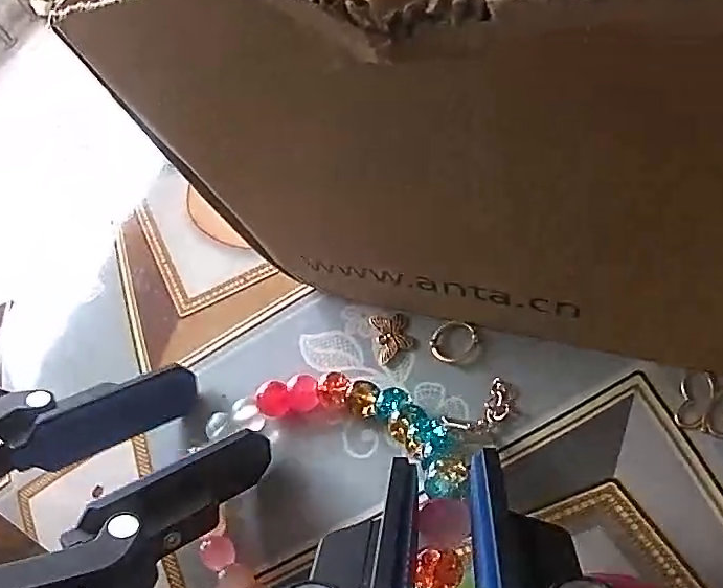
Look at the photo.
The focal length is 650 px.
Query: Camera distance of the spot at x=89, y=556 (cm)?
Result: approximately 13.0 centimeters
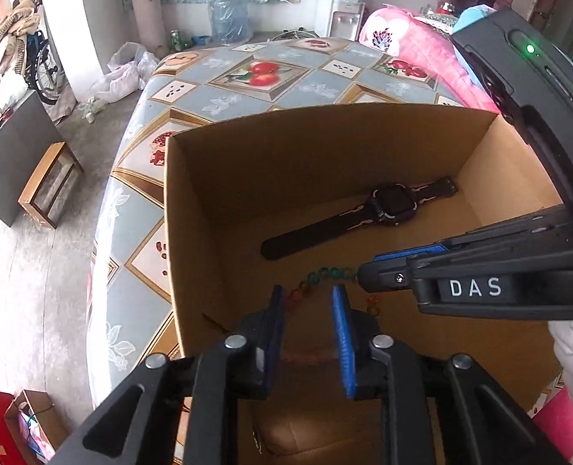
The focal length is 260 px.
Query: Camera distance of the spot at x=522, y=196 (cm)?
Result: approximately 18.3 centimeters
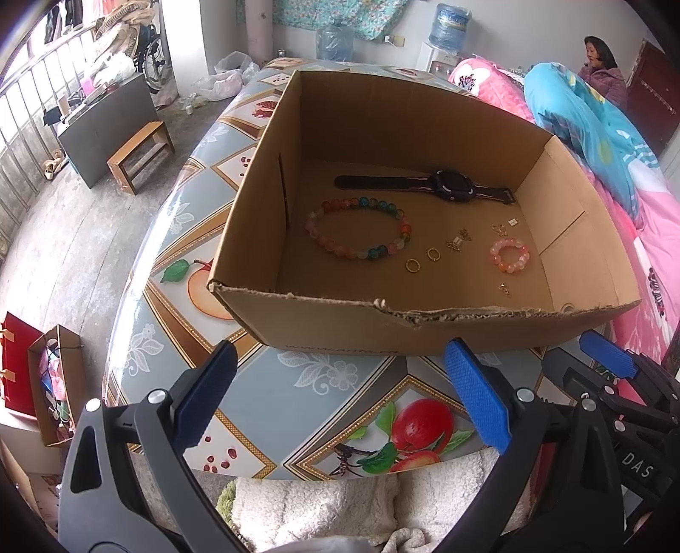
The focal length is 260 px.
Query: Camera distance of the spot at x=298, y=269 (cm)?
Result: approximately 21.7 centimeters
